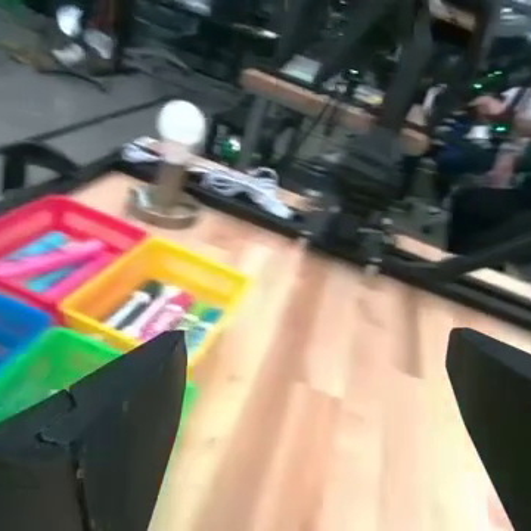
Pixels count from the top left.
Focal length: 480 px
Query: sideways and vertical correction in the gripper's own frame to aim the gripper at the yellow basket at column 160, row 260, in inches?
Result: The gripper should go 5.3 inches left and 4.0 inches down.
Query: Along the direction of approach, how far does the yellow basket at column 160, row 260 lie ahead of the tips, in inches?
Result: 14.5 inches along the approach axis.
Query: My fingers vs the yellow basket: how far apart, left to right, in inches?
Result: 5.3 inches left or so.
